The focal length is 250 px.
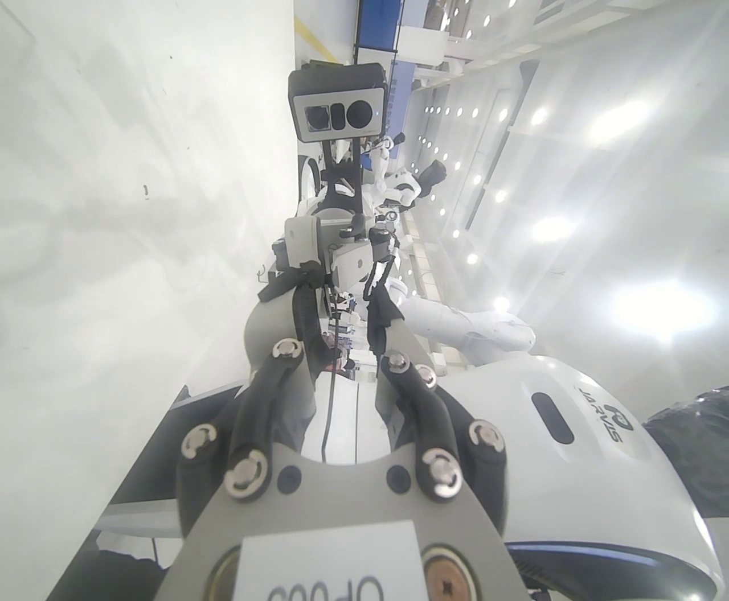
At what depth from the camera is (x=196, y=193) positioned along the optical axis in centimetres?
28.4

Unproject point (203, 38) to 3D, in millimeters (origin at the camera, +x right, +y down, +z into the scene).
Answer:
(-153, -271, 265)

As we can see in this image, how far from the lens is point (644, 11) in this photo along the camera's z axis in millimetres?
3378

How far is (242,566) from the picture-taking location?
0.145 ft

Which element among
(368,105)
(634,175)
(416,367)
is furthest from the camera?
(634,175)

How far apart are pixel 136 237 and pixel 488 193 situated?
6.725 meters

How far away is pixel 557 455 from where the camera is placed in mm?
310

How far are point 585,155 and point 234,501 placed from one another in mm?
5982

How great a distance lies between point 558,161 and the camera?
4381 millimetres

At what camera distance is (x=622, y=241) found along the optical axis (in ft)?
12.223

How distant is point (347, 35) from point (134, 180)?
5.635 m

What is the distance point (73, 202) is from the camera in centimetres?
16.5

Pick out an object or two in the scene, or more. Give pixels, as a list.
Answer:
- zip tie (331, 393)

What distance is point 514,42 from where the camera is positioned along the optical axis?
4.534m

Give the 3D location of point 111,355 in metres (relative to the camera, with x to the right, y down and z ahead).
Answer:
(-0.194, 0.047, 0.206)

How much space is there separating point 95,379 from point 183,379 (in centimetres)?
11.8

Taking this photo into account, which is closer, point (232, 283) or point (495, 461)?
point (495, 461)

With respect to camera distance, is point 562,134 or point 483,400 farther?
point 562,134
